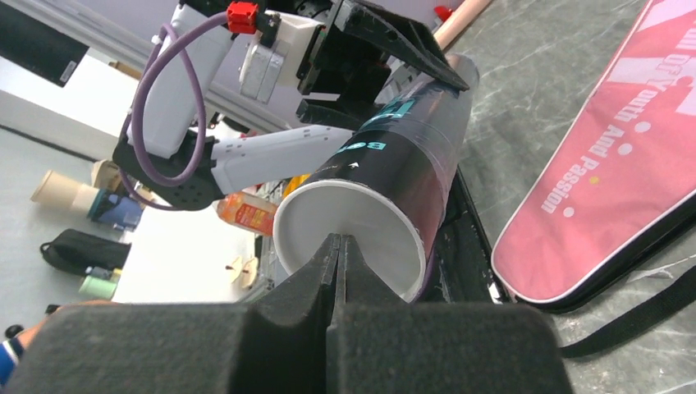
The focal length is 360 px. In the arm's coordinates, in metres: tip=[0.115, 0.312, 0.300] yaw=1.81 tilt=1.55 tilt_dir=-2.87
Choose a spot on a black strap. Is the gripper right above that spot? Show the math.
Black strap: at (675, 297)
Spot straight below the gripper: (607, 357)
Gap right in the image ≈ 0.064 m
Gap up in the image ≈ 0.033 m
Image right, in the arm's axes = (cos(yaw), sin(yaw)) = (cos(1.81), sin(1.81)) = (-0.237, 0.972)
Image up, in the arm's axes = (-sin(yaw), cos(yaw)) = (-0.972, -0.237)
Move = gap right × image right + gap up × image up = 0.064 × (-0.237, 0.972) + 0.033 × (-0.972, -0.237) = (-0.047, 0.054) m
Target = tip + move = (0.115, 0.312) + (-0.047, 0.054) = (0.068, 0.366) m
Distance to move = √((-0.047)² + 0.054²) = 0.072 m
Lined up (within 0.02 m)? 0.072 ≥ 0.02, so no
